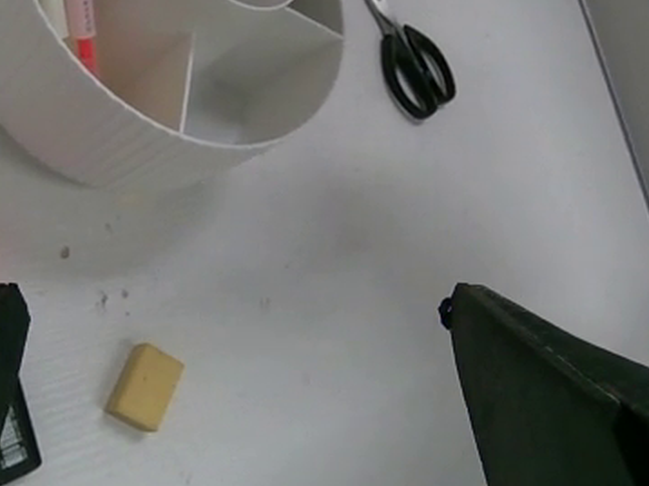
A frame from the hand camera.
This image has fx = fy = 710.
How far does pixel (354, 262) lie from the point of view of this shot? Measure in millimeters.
415
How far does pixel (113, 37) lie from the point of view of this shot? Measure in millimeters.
263
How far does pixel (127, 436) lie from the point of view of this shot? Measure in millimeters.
301
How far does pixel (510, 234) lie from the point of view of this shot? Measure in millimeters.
529
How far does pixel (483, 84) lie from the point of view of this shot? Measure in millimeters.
550
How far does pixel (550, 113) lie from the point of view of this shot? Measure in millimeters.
610
